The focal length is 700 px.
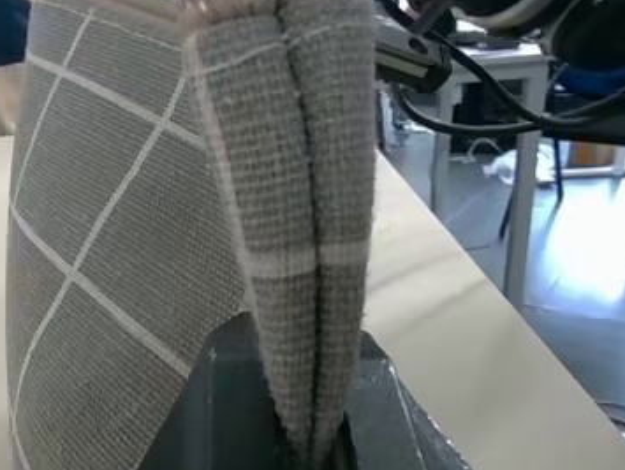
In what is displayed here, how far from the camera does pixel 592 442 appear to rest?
0.247 meters

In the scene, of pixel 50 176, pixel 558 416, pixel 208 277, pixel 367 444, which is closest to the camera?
pixel 367 444

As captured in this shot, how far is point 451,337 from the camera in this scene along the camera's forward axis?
31.7 cm

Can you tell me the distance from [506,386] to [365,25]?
23.8 centimetres

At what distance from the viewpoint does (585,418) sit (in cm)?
26.0

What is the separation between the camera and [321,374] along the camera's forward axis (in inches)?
2.52

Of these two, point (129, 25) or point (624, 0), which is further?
point (624, 0)

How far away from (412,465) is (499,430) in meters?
0.204

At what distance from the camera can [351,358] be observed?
0.066m

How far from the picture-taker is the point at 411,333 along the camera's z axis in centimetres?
32.1

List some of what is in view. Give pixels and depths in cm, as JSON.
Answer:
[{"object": "grey plaid pouch", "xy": [141, 256], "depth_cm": 11.5}]

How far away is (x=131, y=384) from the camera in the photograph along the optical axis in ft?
0.352

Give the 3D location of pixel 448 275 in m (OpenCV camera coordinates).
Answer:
(0.071, 0.022, 0.379)

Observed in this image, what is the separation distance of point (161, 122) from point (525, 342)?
0.234 metres

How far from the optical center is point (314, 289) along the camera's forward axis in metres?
0.064

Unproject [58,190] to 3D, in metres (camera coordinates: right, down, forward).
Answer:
(-0.053, -0.009, 0.141)

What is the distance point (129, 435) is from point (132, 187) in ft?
0.145

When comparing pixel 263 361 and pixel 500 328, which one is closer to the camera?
pixel 263 361
